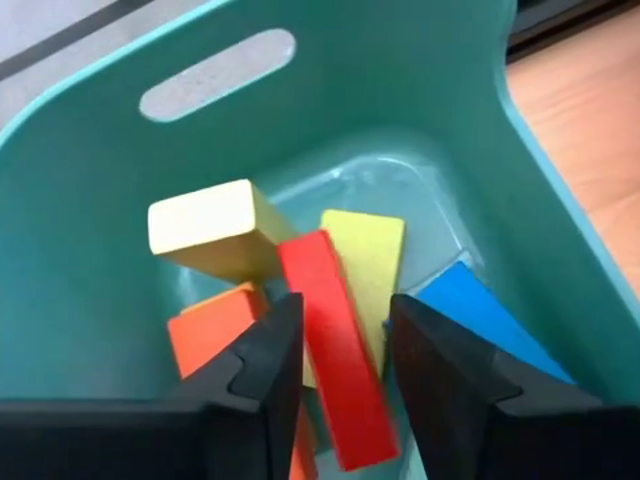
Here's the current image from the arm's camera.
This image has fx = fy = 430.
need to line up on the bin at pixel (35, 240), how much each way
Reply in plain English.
You point straight at the bin at pixel (35, 240) after moving 8.5 centimetres left and 1.6 centimetres up.
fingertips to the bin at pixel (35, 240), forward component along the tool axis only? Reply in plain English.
The forward offset of the bin at pixel (35, 240) from the gripper's fingertips along the gripper's axis is 1.4 centimetres.
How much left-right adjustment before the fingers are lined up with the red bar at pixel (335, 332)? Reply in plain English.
Measured sideways from the fingers, the position of the red bar at pixel (335, 332) is 0.3 centimetres left.
